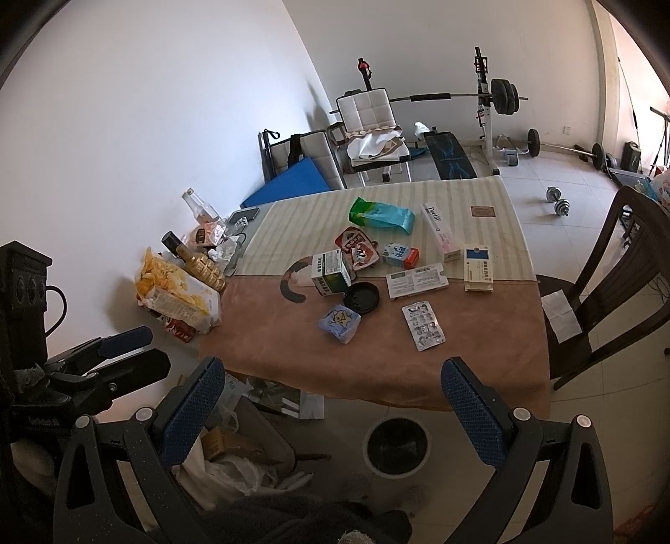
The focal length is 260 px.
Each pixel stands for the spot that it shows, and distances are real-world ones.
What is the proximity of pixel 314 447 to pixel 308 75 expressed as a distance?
2.785 meters

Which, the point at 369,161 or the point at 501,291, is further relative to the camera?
the point at 369,161

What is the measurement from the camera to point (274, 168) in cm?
142.6

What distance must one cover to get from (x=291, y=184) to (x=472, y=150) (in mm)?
2015

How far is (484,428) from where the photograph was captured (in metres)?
0.081

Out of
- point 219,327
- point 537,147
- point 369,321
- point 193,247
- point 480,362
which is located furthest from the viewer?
point 537,147

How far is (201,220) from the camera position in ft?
3.170

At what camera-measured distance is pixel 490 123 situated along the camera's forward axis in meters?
1.608

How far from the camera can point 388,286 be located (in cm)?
62.4

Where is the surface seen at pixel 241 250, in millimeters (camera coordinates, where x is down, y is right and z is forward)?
(-130, -379, 942)

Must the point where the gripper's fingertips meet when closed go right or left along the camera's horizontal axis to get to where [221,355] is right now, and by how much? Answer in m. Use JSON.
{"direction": "left", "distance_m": 0.345}

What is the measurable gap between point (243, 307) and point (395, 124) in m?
1.783

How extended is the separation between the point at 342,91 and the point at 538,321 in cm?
254.8

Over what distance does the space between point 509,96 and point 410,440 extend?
231.7 centimetres

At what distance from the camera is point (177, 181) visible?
2.805 feet

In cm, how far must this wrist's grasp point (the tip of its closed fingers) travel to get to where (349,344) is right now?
45.5

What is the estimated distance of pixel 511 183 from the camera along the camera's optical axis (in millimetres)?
1715

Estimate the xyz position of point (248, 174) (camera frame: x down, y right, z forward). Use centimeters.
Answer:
(-60.3, -50.0, 125.9)

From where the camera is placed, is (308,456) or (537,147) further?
(537,147)

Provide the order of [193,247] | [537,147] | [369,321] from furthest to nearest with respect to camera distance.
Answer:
1. [537,147]
2. [193,247]
3. [369,321]

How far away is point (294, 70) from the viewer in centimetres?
152.8

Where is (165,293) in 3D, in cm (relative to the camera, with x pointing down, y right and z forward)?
(2.6, -47.9, 58.7)

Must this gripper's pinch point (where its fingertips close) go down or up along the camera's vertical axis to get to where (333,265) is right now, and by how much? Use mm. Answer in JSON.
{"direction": "up", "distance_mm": 82}

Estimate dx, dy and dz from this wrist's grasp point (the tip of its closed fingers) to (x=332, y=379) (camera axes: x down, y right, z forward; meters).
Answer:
(0.175, -0.017, 0.411)

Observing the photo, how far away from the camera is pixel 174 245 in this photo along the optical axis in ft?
2.389

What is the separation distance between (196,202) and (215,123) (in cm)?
46.0

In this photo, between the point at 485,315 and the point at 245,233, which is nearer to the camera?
the point at 485,315
